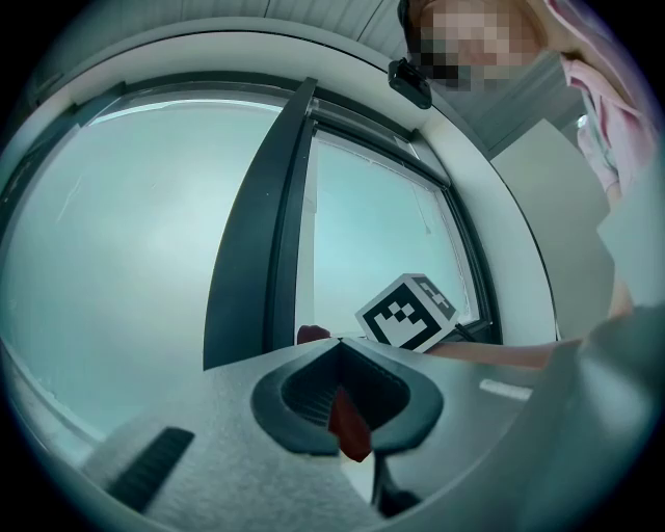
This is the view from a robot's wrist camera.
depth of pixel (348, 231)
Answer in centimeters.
About 44.4 centimeters
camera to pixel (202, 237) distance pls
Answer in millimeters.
About 260 millimeters
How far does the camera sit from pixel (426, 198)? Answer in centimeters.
About 74.5 centimeters
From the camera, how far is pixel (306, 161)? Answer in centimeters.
About 36.0 centimeters
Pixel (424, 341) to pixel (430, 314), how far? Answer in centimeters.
About 2.3 centimeters
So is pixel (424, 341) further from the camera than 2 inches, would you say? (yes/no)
Yes
